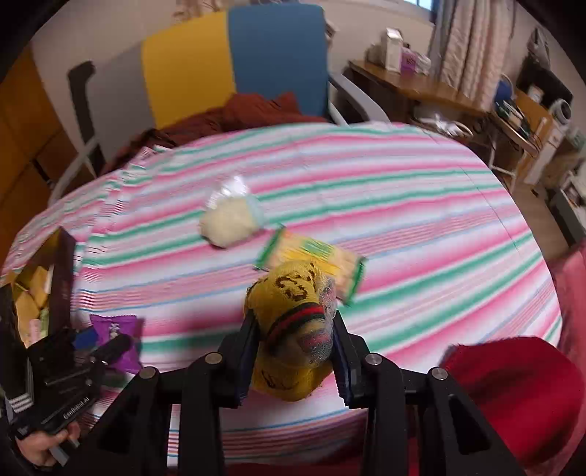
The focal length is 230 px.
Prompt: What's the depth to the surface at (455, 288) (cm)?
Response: Somewhere near 22.2 cm.

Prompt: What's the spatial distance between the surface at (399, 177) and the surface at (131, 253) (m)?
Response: It's about 0.429 m.

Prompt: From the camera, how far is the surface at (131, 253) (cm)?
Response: Estimated at 26.7 cm.

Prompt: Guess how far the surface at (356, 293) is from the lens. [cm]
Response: Its depth is about 22.8 cm.

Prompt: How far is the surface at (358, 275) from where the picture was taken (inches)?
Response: The camera is 8.9 in from the surface at (358, 275).

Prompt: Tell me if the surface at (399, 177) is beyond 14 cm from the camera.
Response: Yes.

